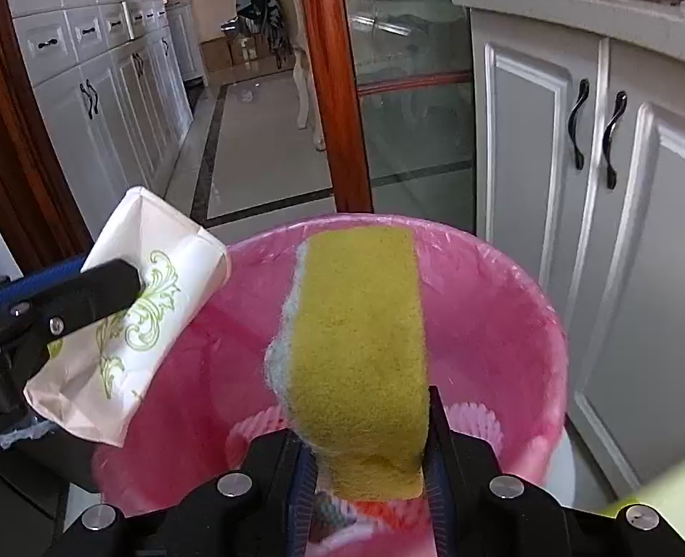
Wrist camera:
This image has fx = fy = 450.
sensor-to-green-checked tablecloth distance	no green-checked tablecloth visible
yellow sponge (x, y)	(359, 358)
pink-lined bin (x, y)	(519, 336)
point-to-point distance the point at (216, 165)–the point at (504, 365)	2.28 m
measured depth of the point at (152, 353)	0.15 m
